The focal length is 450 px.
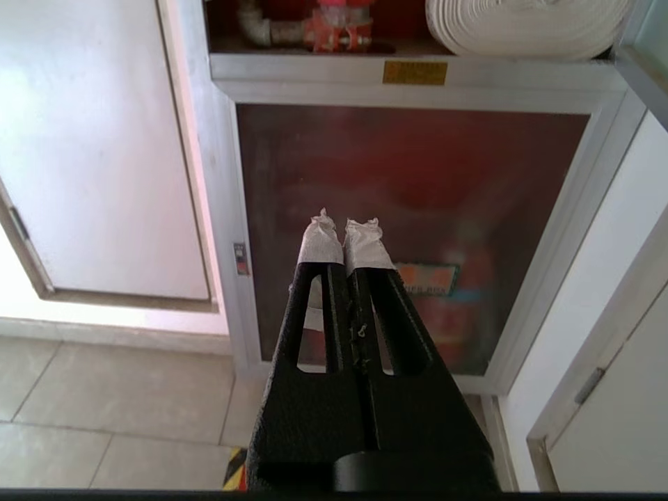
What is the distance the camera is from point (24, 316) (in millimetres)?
1395

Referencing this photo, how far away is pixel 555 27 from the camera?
672 millimetres

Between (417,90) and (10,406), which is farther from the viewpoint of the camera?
(10,406)

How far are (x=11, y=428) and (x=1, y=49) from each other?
99.0cm

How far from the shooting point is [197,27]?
0.662 meters

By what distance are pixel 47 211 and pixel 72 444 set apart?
637mm

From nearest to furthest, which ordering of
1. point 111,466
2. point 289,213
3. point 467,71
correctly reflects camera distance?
point 467,71
point 289,213
point 111,466

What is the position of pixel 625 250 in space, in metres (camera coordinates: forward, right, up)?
(0.740, 0.456, -0.001)

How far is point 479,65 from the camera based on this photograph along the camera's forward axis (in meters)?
0.682

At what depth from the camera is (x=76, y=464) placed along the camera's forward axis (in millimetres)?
1144

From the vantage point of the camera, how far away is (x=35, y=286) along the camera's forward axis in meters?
1.302

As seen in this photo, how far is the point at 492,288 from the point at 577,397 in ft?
0.825

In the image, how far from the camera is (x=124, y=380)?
1341mm

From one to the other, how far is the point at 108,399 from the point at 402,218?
3.378 feet

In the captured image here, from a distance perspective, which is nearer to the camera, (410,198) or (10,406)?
(410,198)

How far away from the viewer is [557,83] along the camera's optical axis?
2.268 feet

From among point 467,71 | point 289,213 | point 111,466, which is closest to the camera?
point 467,71

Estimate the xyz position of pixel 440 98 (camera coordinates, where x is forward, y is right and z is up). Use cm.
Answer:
(71.5, 16.3, 23.5)

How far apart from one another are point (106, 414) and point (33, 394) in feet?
0.803

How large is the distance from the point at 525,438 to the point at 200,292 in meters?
0.920

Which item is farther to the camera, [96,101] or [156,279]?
[156,279]

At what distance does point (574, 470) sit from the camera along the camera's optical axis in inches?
35.32

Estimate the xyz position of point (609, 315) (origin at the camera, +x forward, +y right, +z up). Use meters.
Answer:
(0.776, 0.453, -0.108)
